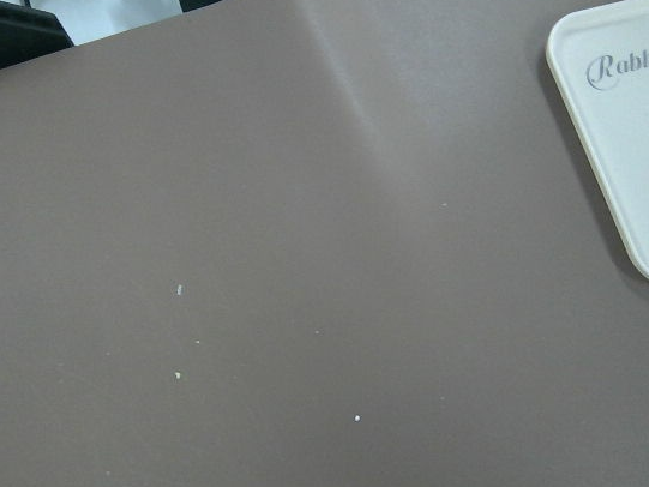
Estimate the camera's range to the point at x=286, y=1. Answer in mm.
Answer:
433mm
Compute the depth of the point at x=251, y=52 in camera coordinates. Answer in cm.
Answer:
42cm
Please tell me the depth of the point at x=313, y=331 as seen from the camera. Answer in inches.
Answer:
15in
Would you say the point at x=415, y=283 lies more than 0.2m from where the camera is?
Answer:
yes
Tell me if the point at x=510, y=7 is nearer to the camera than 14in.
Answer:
no
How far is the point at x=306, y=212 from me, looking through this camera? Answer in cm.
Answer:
39cm
